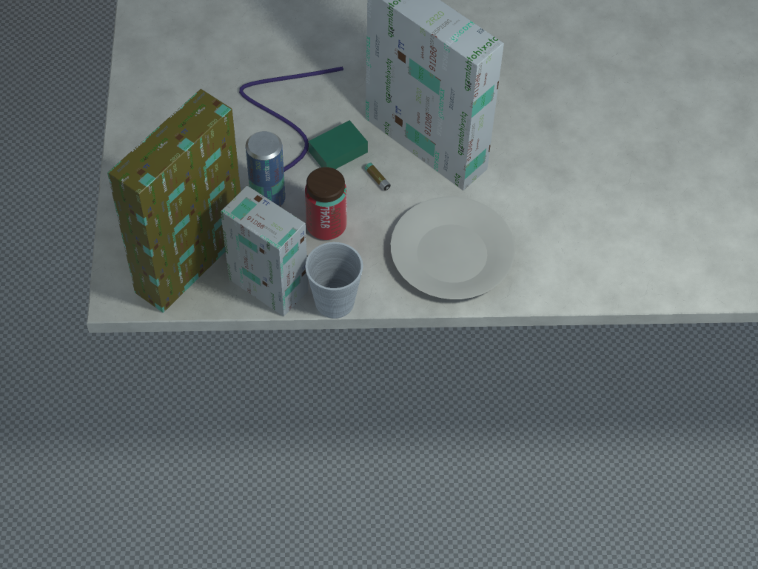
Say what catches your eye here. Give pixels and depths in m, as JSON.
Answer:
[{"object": "box", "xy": [433, 84], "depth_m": 2.086}]

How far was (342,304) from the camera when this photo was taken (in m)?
2.051

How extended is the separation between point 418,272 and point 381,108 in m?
0.281

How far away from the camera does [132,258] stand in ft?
6.629

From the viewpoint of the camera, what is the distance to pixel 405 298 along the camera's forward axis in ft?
6.927

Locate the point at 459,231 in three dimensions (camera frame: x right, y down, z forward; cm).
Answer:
(12.0, -7.9, 217.3)

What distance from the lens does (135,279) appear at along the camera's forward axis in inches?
81.47

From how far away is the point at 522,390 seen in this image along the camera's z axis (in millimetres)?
2981

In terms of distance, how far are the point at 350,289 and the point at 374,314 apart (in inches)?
3.56

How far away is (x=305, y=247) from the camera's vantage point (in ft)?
6.620

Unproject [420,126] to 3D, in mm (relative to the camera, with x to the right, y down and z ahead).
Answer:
(63, -238, 2186)

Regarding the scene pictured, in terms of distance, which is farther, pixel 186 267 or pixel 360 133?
pixel 360 133

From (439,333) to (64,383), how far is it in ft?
2.565

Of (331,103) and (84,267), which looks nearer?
(331,103)

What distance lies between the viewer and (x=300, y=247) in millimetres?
2003

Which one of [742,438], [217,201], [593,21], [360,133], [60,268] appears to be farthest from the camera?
[60,268]

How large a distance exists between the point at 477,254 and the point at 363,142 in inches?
10.09

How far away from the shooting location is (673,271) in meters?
2.145
